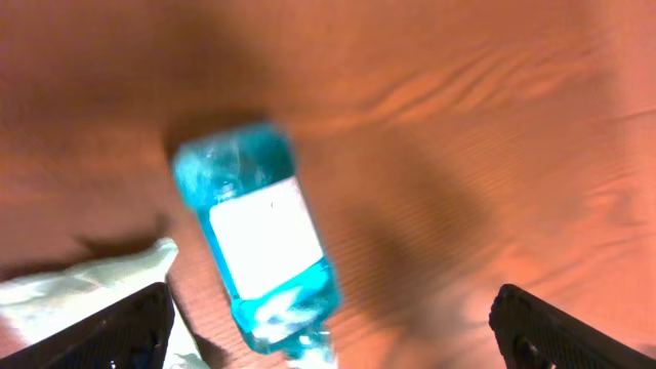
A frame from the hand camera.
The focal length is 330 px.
Question: What is the lateral distance, with direction, from the gripper tips to the teal bottle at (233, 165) in cm? A rough figure will do.
Answer: 6 to the left

Question: Along the direction of approach, how far does the teal bottle lie ahead of the tips in cm? A rough figure will do. Digits only.
Answer: 12

